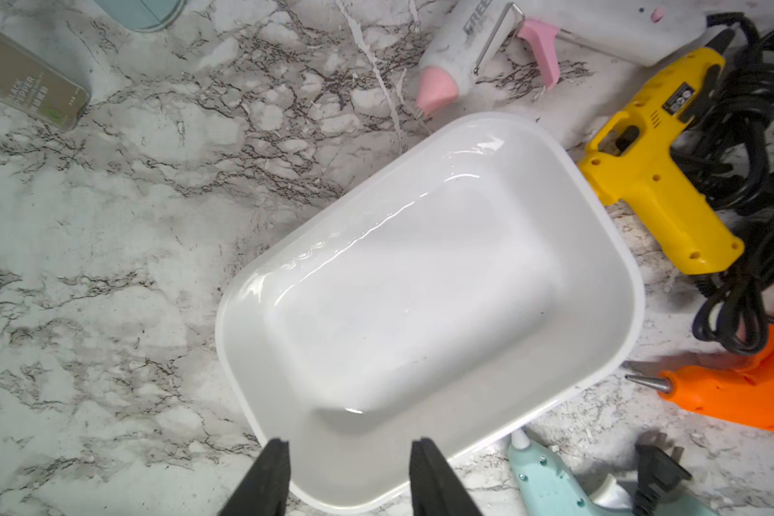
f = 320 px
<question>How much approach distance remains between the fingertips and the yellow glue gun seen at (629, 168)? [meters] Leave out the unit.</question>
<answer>0.150</answer>
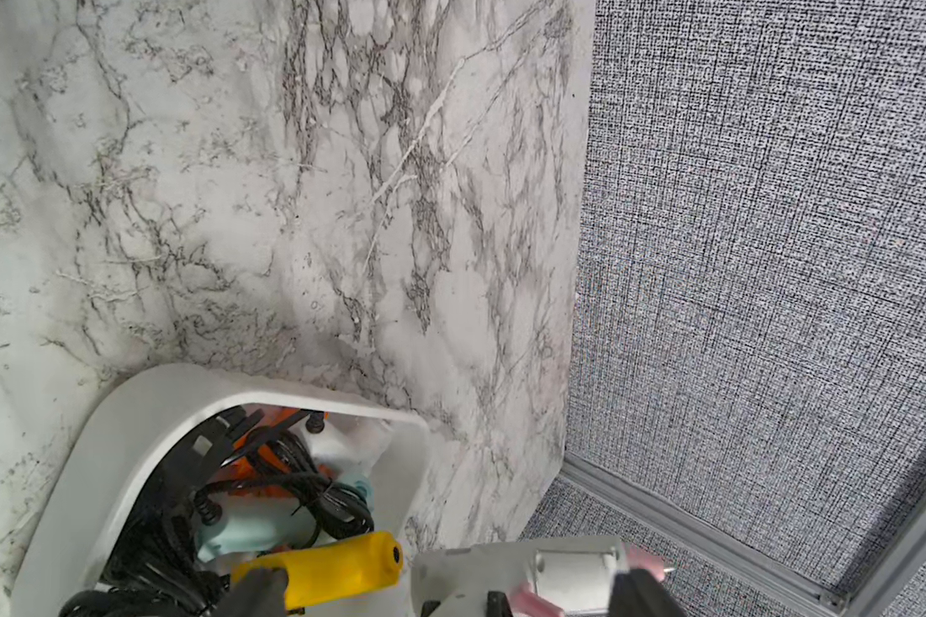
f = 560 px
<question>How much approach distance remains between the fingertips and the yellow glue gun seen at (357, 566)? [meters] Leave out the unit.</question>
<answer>0.141</answer>
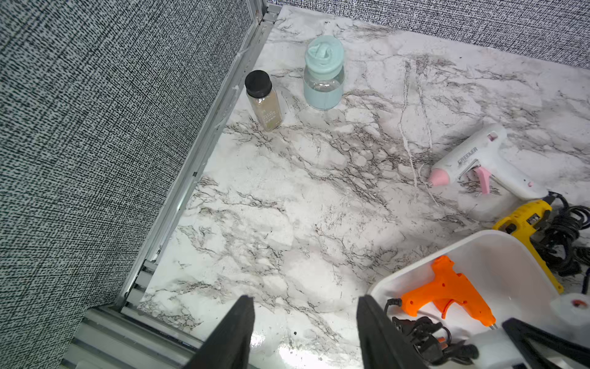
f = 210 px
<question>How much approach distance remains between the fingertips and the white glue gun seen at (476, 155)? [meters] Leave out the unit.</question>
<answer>0.275</answer>
